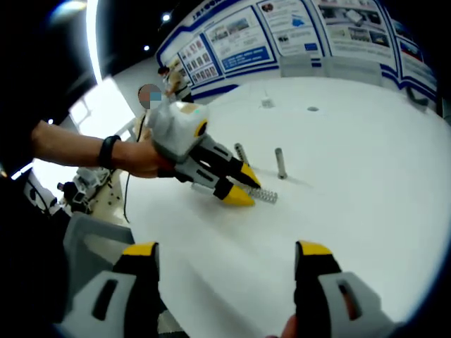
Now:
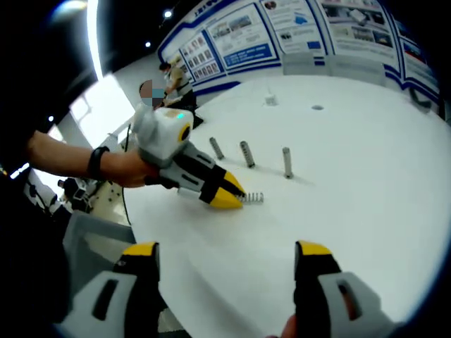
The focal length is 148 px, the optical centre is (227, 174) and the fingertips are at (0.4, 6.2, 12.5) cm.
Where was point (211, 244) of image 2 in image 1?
[214, 244]
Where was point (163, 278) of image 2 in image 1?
[162, 278]
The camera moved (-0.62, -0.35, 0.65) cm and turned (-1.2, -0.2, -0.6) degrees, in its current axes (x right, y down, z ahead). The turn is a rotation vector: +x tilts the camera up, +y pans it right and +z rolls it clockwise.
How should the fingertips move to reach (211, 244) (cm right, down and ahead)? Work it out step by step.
Match in image 1: (214, 244)
Lens distortion: small
With the camera's turn undone = (214, 244) rotated by (1.2, 0.2, 0.6) degrees = (214, 240)
Parallax in y = 240 − 244 = -4 px, too small to triangulate
Estimated depth ≈ 20.1 cm
Right of the camera ≈ -2.4 cm
Down from the camera ≈ 10.4 cm
From the fingertips = (right, down, depth) − fingertips = (-2.4, 10.4, 20.1) − (0.4, 6.2, 12.5) = (-2.8, 4.2, 7.6) cm
Would closing now pinch that exact spot? no
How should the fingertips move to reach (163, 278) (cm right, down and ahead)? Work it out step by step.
Match in image 1: (162, 278)
Lens distortion: too large to triangulate
Estimated depth ≈ 17.8 cm
Right of the camera ≈ -10.4 cm
Down from the camera ≈ 16.7 cm
From the fingertips = (right, down, depth) − fingertips = (-10.4, 16.7, 17.8) − (0.4, 6.2, 12.5) = (-10.8, 10.5, 5.3) cm
Would closing now pinch that exact spot? no
